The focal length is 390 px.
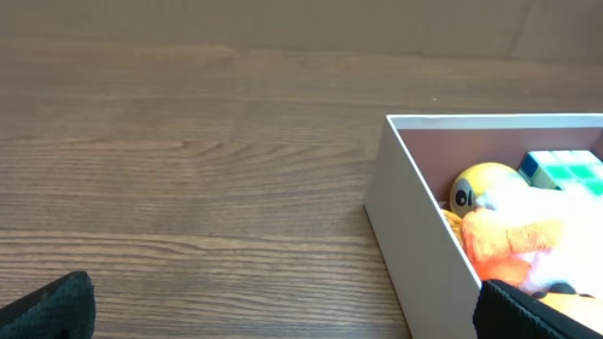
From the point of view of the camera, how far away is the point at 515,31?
597 mm

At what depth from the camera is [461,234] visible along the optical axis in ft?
0.843

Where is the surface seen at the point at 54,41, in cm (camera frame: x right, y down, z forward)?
(-36.4, -18.8, 55.2)

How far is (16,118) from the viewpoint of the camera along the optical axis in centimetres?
40.2

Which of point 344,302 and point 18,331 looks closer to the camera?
point 18,331

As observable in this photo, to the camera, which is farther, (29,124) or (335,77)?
(335,77)

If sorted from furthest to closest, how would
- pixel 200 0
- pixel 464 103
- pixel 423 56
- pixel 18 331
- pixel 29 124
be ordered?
pixel 423 56
pixel 200 0
pixel 464 103
pixel 29 124
pixel 18 331

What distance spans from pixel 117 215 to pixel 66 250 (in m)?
0.044

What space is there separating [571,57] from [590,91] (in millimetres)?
99

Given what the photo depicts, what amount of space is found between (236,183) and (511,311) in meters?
0.289

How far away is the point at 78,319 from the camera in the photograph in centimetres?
8.8

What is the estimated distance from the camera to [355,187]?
362 mm

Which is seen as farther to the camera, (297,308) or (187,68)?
(187,68)

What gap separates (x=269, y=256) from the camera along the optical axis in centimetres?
29.6

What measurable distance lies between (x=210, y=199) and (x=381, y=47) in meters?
0.396

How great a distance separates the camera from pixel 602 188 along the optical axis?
298 millimetres

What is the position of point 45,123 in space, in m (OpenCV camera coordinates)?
(-0.270, -0.048, 0.399)

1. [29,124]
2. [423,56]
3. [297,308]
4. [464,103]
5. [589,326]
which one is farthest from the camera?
[423,56]

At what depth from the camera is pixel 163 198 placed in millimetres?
331

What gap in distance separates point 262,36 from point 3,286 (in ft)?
1.474

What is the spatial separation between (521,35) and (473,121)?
15.79 inches

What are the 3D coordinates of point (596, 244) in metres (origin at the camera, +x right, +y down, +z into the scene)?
(0.166, 0.042, 0.227)

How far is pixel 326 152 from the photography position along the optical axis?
40.0cm
